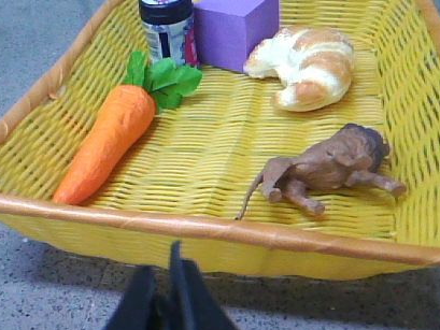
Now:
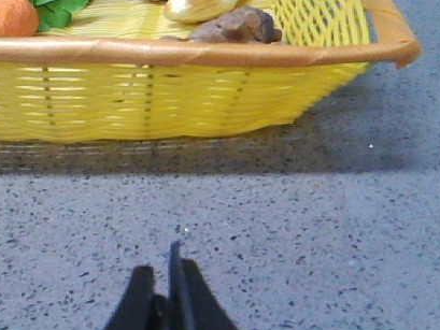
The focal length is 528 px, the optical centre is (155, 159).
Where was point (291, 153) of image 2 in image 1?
[394, 300]
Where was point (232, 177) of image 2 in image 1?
[338, 326]
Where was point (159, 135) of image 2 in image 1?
[270, 274]
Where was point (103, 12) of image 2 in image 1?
[210, 88]
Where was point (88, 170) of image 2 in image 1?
hidden
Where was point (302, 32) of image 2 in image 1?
[411, 157]
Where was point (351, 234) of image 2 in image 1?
out of view
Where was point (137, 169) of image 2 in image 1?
[248, 303]
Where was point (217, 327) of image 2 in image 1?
on the gripper
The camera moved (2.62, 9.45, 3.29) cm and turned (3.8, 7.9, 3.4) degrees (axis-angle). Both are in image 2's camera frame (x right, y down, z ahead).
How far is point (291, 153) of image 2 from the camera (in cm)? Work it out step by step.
Same point in image 1: (394, 300)
Lens distortion: small
Corrected for the turn = (394, 300) rotated by (-3.8, -7.9, -3.4) degrees = (323, 318)
Shift in y = 318 - 153 = 165 px
Pixels from centre = 318 - 159 = 159 px
Depth = (focal length * move down - pixels from centre * move ahead) / shift = (528 * 9.45 - 159 * 3.29) / 165 = (4989.6 - 523.11) / 165 = 4466.49 / 165 = 27.1 cm
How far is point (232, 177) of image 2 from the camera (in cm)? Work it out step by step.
Same point in image 1: (338, 326)
Lens distortion: small
Corrected for the turn = (338, 326) rotated by (-3.8, -7.9, -3.4) degrees = (273, 349)
Shift in y = 349 - 177 = 172 px
Pixels from centre = 349 - 159 = 190 px
Depth = (focal length * move down - pixels from centre * move ahead) / shift = (528 * 9.45 - 190 * 3.29) / 172 = (4989.6 - 625.1) / 172 = 4364.5 / 172 = 25.4 cm
